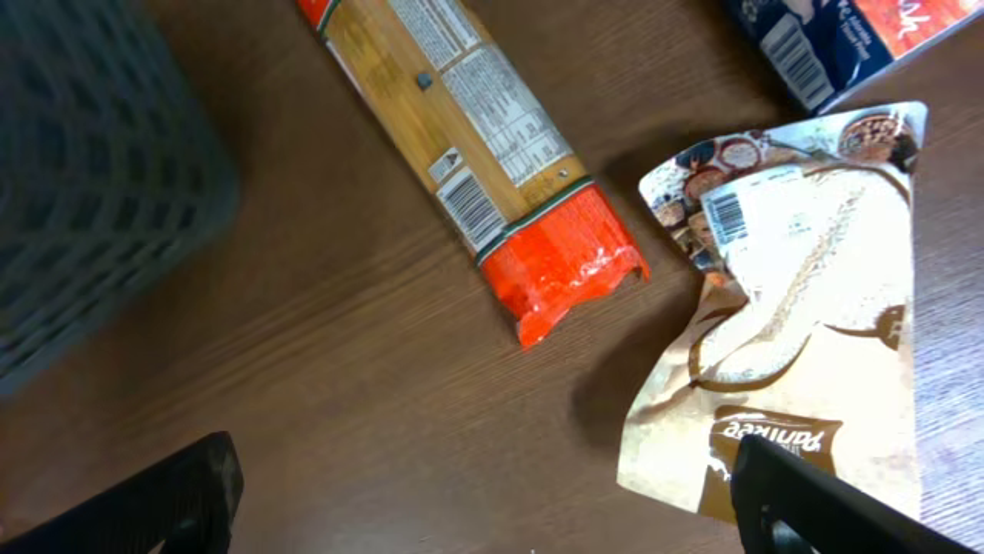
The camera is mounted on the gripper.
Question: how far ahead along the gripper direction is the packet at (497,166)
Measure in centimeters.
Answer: about 21.3cm

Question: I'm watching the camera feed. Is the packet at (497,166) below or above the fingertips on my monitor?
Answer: above

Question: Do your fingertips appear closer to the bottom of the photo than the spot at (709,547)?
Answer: no

